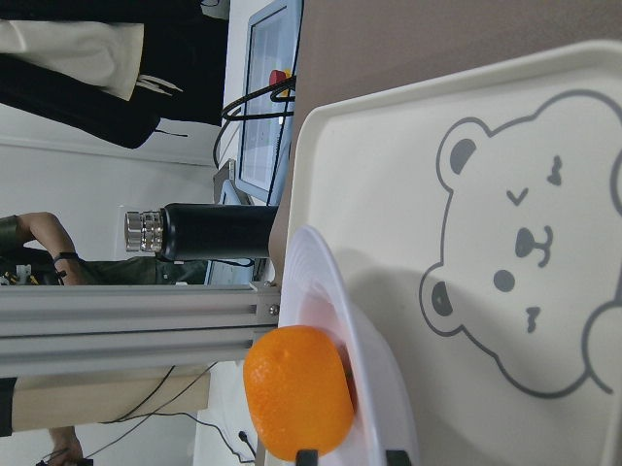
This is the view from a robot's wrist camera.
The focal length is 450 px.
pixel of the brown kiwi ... brown kiwi not found
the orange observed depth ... 20.4 centimeters
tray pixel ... (408, 194)
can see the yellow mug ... false
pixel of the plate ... (364, 369)
